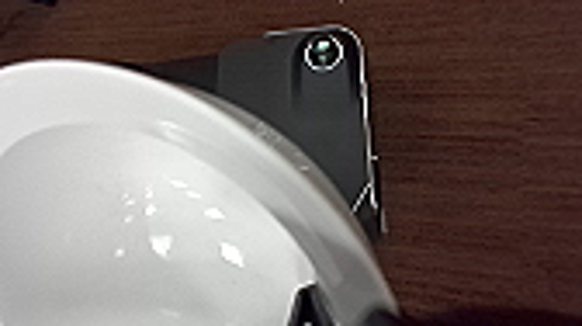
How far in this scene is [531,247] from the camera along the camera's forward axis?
0.60 m

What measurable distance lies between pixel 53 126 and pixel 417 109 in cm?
66.2

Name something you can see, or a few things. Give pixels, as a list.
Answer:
- white bowl [147, 216]

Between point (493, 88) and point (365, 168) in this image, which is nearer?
point (365, 168)

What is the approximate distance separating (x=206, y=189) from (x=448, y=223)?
0.62 m

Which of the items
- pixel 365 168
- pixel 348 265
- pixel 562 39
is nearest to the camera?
pixel 348 265

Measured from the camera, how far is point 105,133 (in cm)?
14.8

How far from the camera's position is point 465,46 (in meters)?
0.67

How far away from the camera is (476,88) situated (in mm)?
654

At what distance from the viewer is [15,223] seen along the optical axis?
153mm

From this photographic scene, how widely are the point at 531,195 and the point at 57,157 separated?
2.464 feet

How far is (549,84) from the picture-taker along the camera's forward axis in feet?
2.06

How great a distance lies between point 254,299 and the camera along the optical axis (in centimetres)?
15.4

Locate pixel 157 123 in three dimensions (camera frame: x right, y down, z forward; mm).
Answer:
(-52, -16, 124)

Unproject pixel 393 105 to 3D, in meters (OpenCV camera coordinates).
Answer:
(0.226, -0.126, 0.687)

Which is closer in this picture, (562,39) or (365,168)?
(365,168)

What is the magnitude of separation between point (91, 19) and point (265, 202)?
1087 mm

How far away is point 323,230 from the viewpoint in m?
0.12
